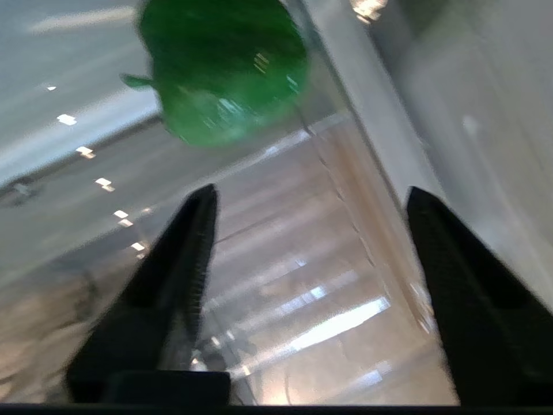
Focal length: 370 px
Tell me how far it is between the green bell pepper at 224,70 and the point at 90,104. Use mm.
115 millimetres

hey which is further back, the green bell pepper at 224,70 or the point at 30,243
the point at 30,243

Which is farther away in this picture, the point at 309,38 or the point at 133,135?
the point at 133,135

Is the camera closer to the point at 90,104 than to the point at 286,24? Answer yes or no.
no

